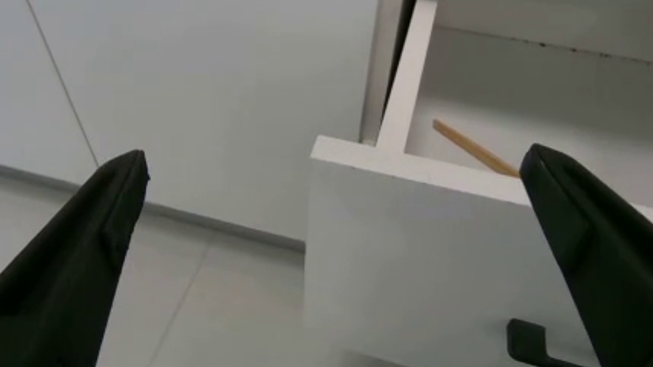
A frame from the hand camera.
The distance between the camera and the spot at (586, 235) comes out to 11 centimetres.
The distance between the camera and the spot at (0, 317) comes out to 7 centimetres.
The distance between the camera and the spot at (431, 297) comes out to 32 centimetres.
The distance between the camera and the spot at (492, 288) comes out to 30 centimetres.
The distance between the camera and the spot at (454, 172) comes out to 26 centimetres.
The distance between the camera and the spot at (373, 137) comes out to 54 centimetres.
